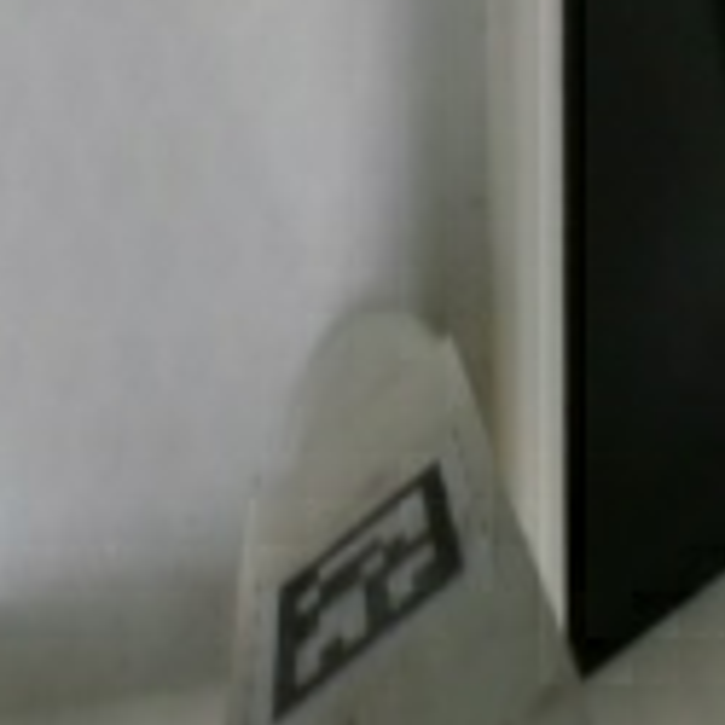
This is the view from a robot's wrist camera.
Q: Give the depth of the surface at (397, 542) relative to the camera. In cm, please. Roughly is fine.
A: 10 cm
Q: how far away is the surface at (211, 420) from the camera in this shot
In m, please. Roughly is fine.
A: 0.15 m
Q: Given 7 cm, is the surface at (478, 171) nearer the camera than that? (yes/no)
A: no
